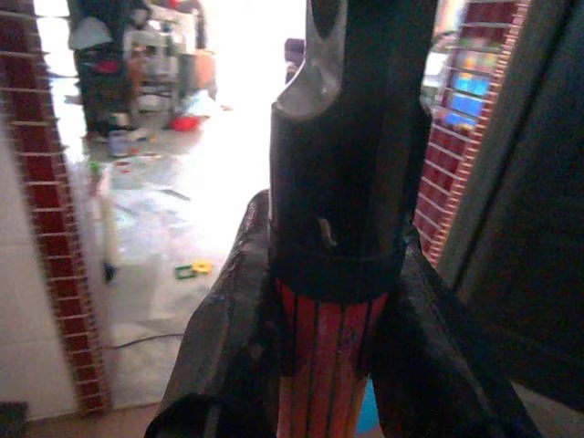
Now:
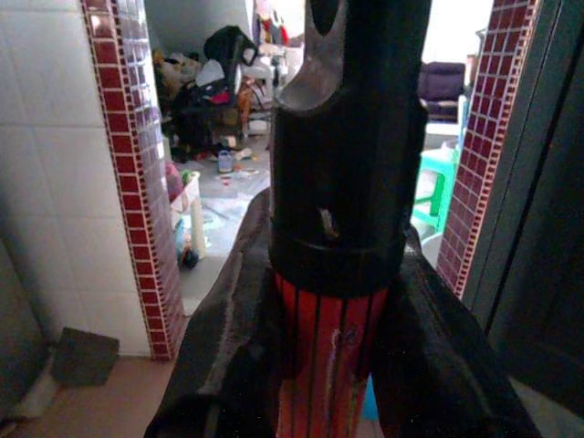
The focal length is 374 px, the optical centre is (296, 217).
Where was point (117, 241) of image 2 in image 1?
[24, 275]
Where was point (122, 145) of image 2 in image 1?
[36, 141]
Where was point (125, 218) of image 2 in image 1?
[41, 244]
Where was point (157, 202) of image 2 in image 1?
[83, 216]
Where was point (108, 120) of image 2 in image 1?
[10, 102]
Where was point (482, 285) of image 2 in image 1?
[451, 278]
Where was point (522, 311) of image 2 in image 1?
[486, 300]
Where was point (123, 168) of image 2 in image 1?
[37, 174]
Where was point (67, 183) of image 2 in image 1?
out of view
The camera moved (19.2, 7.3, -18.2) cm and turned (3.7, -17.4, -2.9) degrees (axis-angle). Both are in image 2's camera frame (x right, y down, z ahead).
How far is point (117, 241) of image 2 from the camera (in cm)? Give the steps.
Match in image 1: (24, 275)
Lens distortion: small
Without the rotation = (24, 275) rotated by (-3.7, 17.4, 2.9) degrees = (166, 280)
Parallax in x = 166 - 117 = 49 px
Pixels from centre = 166 - 296 = -130 px
Depth = (focal length × move right - pixels from centre × move ahead) / parallax = (374 × 19.2 - (-130) × (-18.2)) / 49 = (7180.8 - 2366) / 49 = 4814.8 / 49 = 98.3 cm
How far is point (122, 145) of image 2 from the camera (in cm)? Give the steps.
Match in image 1: (36, 141)
Lens distortion: small
Without the rotation = (36, 141) rotated by (-3.7, 17.4, 2.9) degrees = (183, 166)
Parallax in x = 183 - 122 = 61 px
Pixels from centre = 183 - 296 = -113 px
Depth = (focal length × move right - pixels from centre × move ahead) / parallax = (374 × 19.2 - (-113) × (-18.2)) / 61 = (7180.8 - 2056.6) / 61 = 5124.2 / 61 = 84.0 cm
